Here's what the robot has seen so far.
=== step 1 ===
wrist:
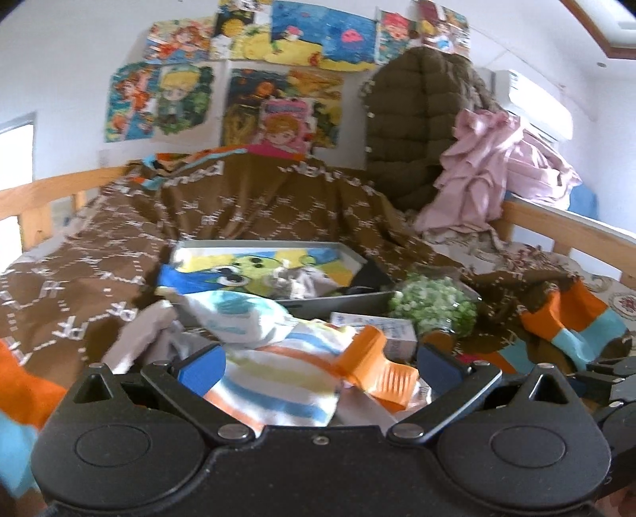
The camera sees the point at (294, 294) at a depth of 39.2 cm.
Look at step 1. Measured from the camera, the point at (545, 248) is 56.1 cm away.
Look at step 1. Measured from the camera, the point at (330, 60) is 111.0 cm away.
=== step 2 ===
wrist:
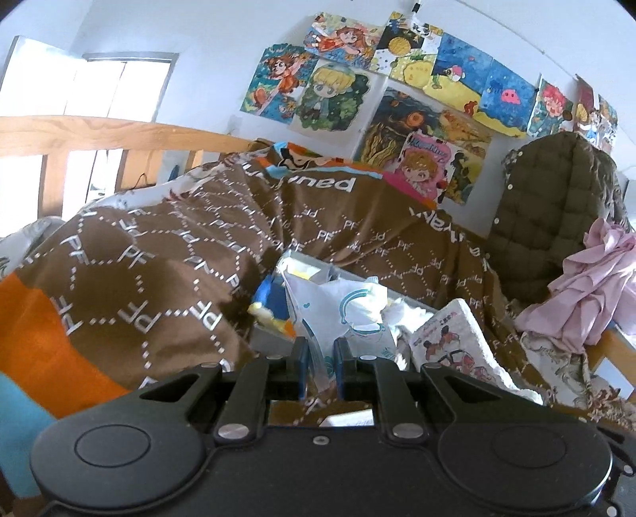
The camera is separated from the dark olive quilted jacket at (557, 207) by 72.0 cm.
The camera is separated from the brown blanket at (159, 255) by 27.9 cm.
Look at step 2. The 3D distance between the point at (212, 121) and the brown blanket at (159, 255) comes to 119.5 cm.
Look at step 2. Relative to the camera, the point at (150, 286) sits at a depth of 24.7 cm.
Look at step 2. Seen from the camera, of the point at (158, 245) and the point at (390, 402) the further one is the point at (158, 245).
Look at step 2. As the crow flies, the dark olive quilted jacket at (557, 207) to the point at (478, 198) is 46.7 cm.
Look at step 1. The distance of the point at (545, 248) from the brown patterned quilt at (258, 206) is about 72.3 cm.
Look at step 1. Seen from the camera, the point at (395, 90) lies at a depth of 91.2 cm.
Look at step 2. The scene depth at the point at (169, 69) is 110.7 cm.
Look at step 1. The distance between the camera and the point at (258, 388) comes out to 21.8 cm.
